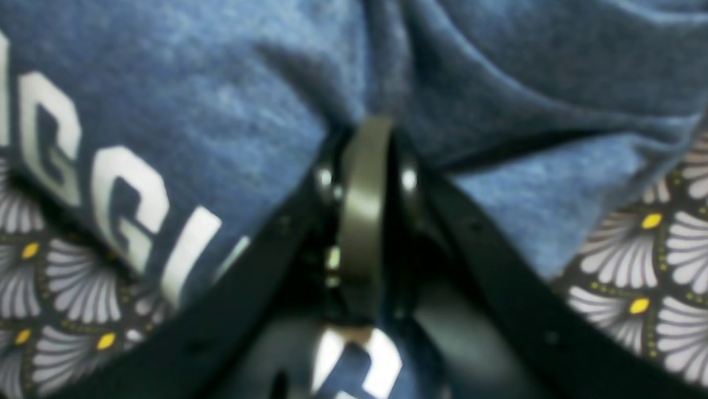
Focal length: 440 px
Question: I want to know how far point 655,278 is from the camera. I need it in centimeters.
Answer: 12.5 centimeters.

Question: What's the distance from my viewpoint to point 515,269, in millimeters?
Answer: 70 millimeters.

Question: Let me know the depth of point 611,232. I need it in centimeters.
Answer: 12.7 centimeters.

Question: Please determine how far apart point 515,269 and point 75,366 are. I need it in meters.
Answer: 0.143 meters.

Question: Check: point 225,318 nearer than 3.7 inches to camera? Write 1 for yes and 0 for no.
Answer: 1

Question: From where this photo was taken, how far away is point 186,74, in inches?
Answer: 4.6 inches.

